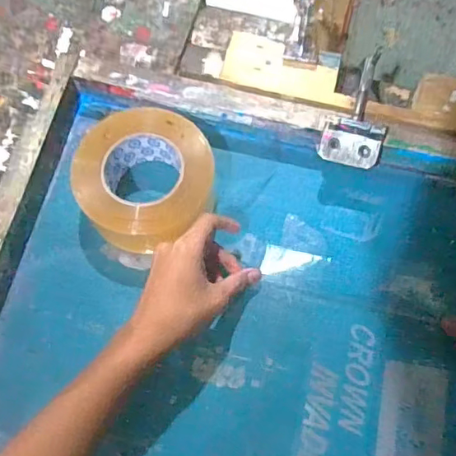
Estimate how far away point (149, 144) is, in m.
0.513
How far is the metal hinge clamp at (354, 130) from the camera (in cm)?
53.6
